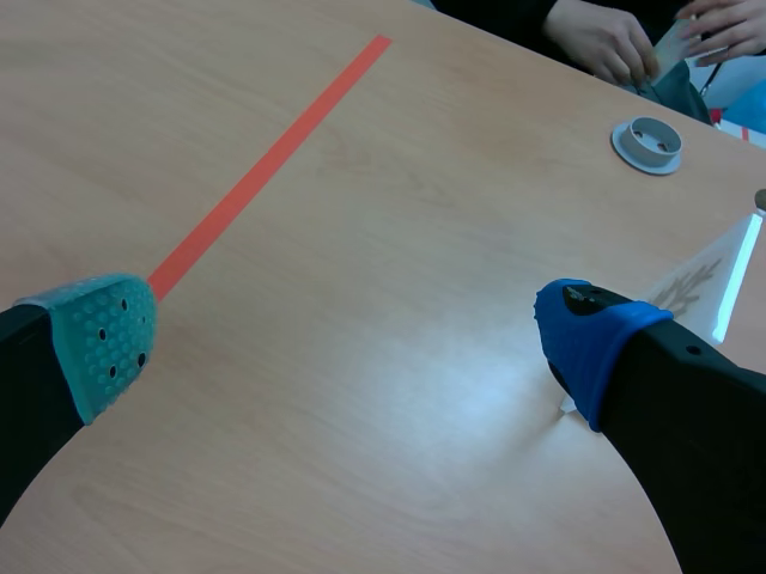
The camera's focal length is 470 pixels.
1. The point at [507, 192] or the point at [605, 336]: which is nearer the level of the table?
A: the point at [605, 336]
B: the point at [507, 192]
B
